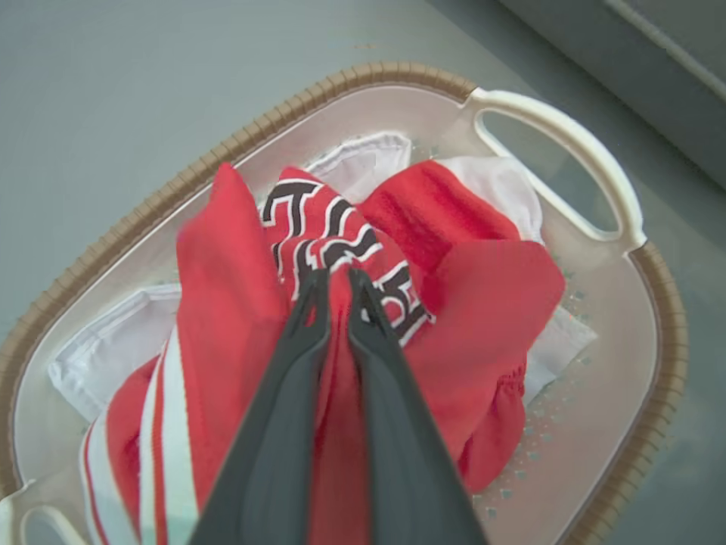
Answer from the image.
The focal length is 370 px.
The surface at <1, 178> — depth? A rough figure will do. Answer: 0.30 metres
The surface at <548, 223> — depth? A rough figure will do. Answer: 0.22 metres
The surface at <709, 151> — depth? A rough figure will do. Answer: 0.33 metres
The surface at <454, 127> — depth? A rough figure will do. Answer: 0.22 metres
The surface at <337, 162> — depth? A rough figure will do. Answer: 0.24 metres
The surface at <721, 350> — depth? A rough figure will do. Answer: 0.36 metres
